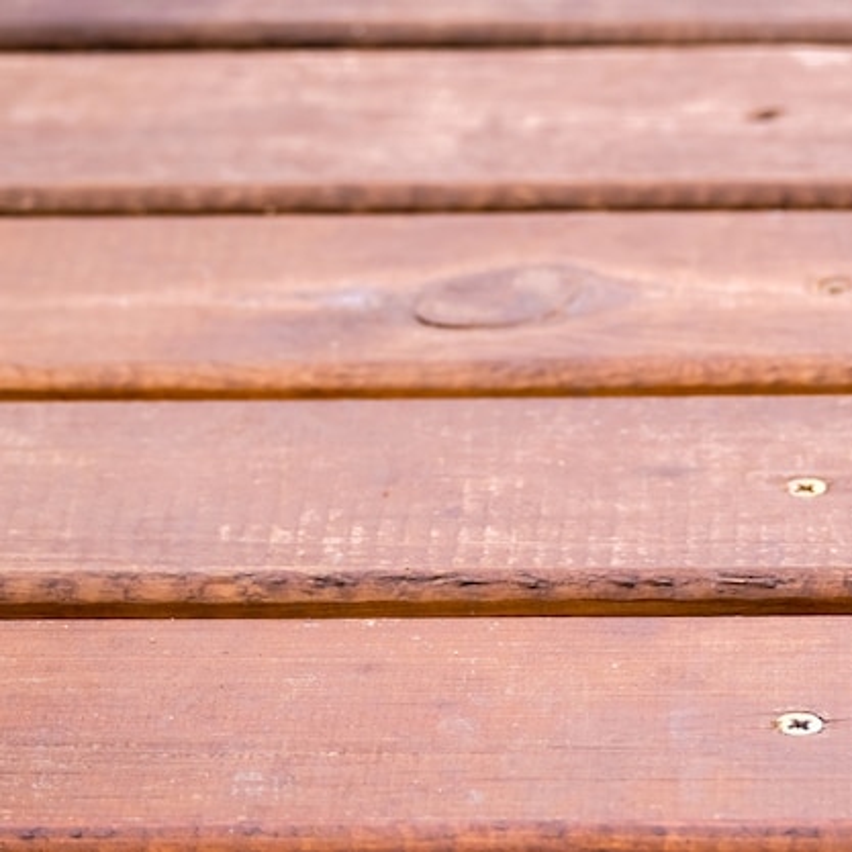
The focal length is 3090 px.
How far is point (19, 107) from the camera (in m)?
0.88
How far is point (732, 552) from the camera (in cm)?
66.8
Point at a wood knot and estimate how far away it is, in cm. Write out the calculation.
Location: (505, 297)
Edge pixels: (415, 309), (607, 282)
Size in pixels = sqrt((607 - 415)**2 + (309 - 282)**2) = 194 px
Actual size ~ 4.8 cm
Depth = focal length * actual size / size in pixels = 3090 * 4.8 / 194 = 76.5 cm
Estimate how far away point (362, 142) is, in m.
0.85
